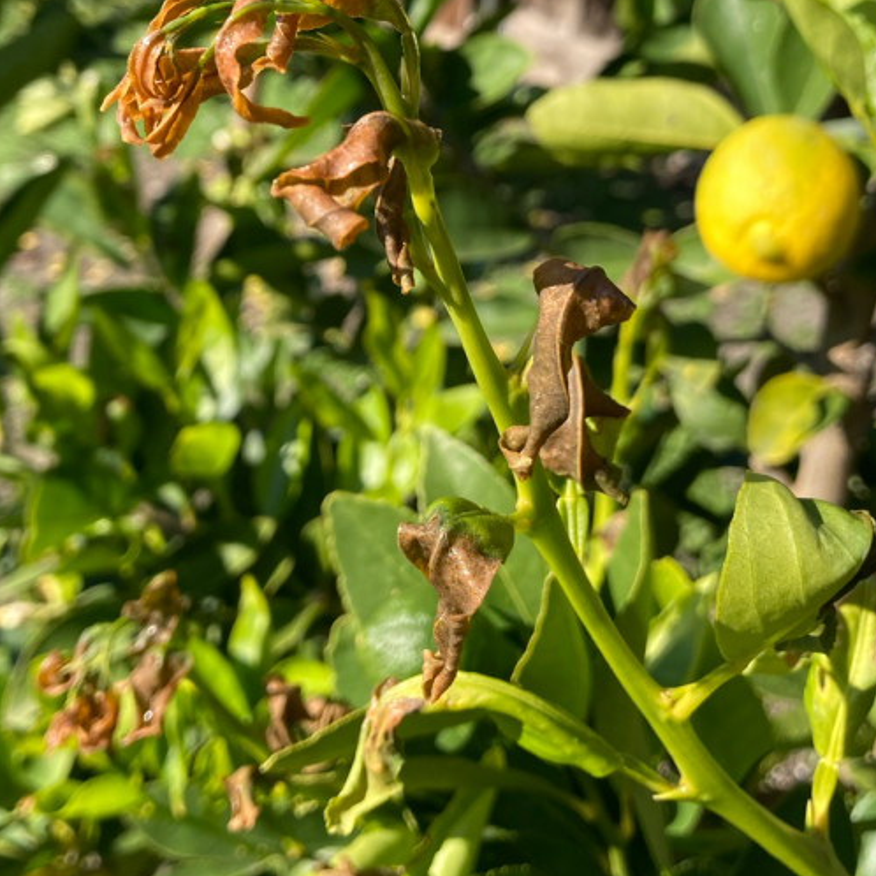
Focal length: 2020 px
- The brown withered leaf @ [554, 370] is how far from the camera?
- Depth: 48.6 cm.
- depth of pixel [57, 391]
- The depth is 102.2 cm.
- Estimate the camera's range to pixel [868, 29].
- It's 68.1 cm away.
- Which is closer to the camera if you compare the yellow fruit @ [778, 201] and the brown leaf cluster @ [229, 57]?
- The brown leaf cluster is in front.
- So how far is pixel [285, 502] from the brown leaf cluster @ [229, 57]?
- I'd say 57.9 cm.
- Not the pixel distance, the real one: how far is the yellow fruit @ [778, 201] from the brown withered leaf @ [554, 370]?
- Straight line: 30.2 cm.
